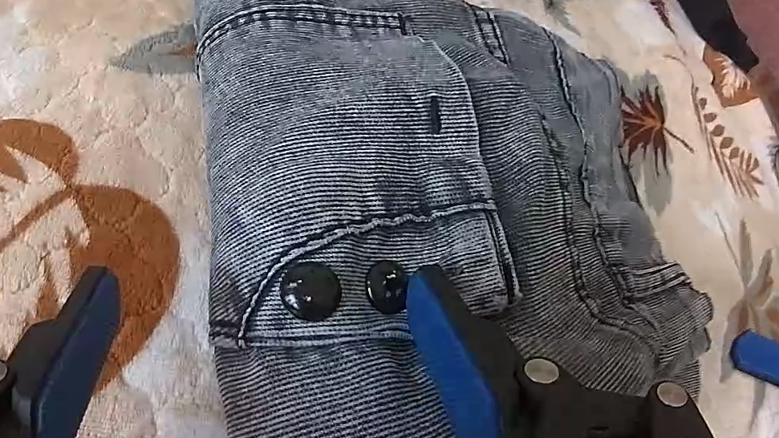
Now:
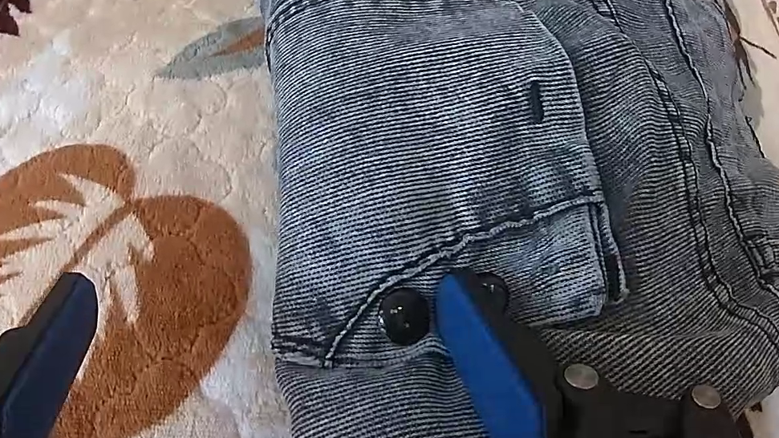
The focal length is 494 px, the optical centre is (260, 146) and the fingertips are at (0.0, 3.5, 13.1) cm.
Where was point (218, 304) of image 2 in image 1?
[145, 297]
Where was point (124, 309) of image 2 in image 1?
[56, 290]
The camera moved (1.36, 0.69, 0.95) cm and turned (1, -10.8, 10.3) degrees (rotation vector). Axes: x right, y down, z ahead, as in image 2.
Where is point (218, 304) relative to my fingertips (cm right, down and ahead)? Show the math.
Match in image 1: (145, 297)
Lens distortion: small
Without the rotation = (145, 297) rotated by (-1, 10.8, -10.3) degrees = (268, 313)
Disparity in x = 268 - 218 = 50 px
Pixels from centre = 268 - 260 = 8 px
Depth = (focal length · move right - pixels from centre · move ahead) / disparity = (494 · 1.36 - 8 · 0.95) / 50 = (671.84 - 7.6) / 50 = 664.24 / 50 = 13.3 cm
Right of the camera ≈ -1.2 cm
Down from the camera ≈ 4.4 cm
Offset = (right, down, depth) - fingertips = (-1.2, 4.4, 13.3) - (0.0, 3.5, 13.1) = (-1.2, 0.9, 0.2) cm
Would the fingertips close on that exact spot? yes
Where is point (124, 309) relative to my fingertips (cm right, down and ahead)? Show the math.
Match in image 1: (56, 290)
Lens distortion: too large to triangulate
Estimated depth ≈ 13.9 cm
Right of the camera ≈ -4.1 cm
Down from the camera ≈ 4.9 cm
Offset = (right, down, depth) - fingertips = (-4.1, 4.9, 13.9) - (0.0, 3.5, 13.1) = (-4.1, 1.4, 0.8) cm
Would the fingertips close on that exact spot? maybe
